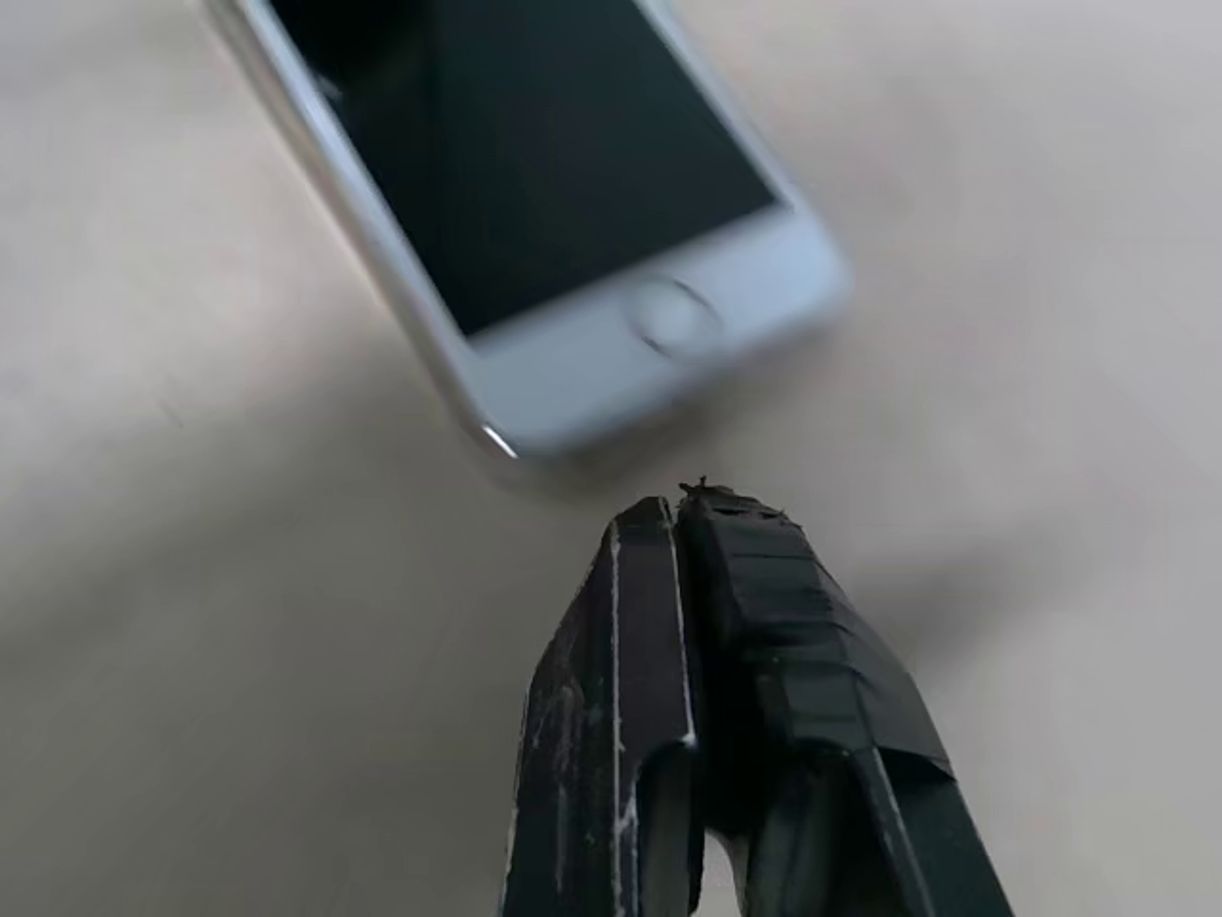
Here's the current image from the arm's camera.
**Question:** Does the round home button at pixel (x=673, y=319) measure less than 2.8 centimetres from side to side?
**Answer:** Yep.

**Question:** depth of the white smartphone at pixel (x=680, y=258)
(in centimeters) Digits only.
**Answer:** 10.6

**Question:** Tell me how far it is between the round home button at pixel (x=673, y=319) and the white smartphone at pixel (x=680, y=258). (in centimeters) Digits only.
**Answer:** 0.9

